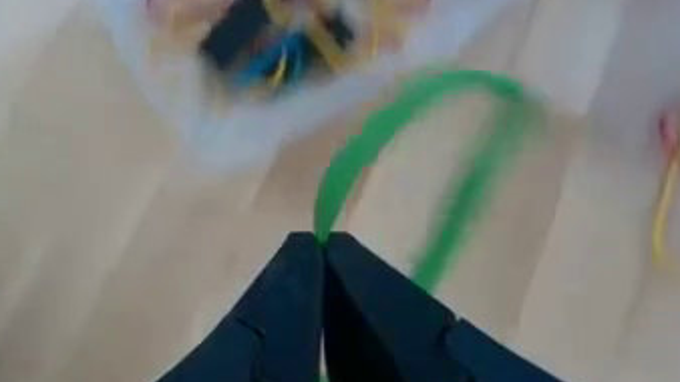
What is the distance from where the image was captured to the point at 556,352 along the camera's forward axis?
33.2 cm

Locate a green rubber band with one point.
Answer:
(445, 111)

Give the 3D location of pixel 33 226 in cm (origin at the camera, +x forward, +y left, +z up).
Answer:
(31.0, 15.4, -1.8)

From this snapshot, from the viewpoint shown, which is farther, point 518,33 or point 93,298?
point 518,33

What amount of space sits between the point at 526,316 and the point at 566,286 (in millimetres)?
26

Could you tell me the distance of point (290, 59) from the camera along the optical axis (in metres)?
0.335

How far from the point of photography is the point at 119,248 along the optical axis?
0.314m

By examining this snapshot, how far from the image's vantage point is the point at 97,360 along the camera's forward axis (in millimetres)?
298

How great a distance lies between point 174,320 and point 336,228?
9.2 cm

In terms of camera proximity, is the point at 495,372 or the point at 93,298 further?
the point at 93,298

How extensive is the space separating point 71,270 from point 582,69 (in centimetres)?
29.3

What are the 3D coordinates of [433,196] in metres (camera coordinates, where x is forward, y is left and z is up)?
(0.345, -0.046, -0.002)

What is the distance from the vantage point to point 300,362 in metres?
0.065

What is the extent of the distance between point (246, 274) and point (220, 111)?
3.44 inches

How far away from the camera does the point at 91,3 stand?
34.8cm

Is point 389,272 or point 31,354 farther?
point 31,354

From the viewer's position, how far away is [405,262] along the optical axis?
333 millimetres

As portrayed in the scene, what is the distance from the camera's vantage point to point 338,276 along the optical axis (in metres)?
0.089
